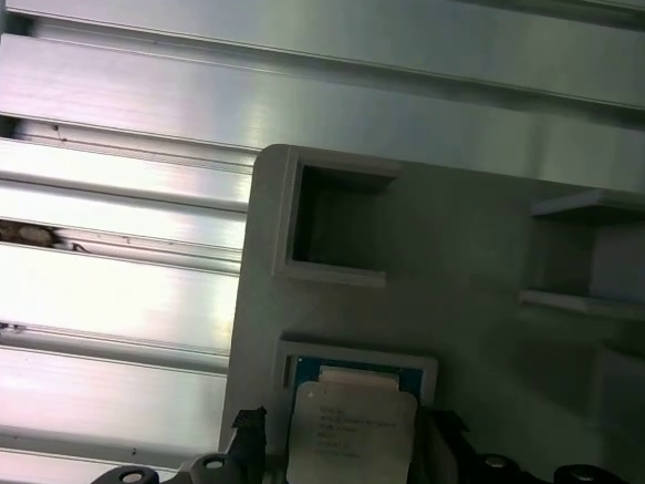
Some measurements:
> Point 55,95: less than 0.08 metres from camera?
no
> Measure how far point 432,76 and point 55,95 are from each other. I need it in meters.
0.146 metres
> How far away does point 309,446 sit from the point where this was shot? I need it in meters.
0.149 metres
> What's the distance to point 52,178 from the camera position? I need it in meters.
0.168 metres
